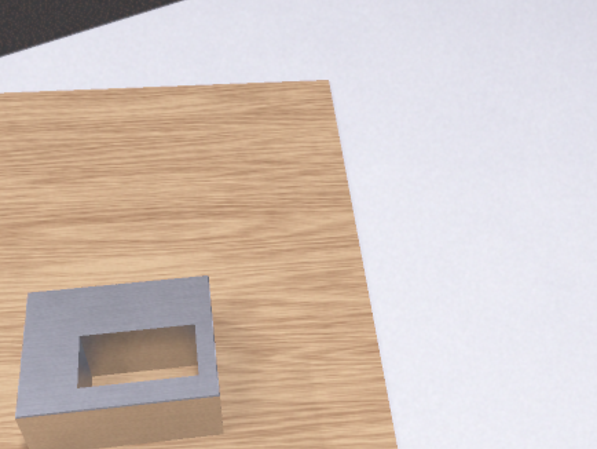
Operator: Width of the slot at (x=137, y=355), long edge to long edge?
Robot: 2.5 centimetres.
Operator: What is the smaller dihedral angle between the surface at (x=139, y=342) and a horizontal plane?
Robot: 90°.
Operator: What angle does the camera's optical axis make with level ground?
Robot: 46°.
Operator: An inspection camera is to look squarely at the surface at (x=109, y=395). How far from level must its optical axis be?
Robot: 90°.
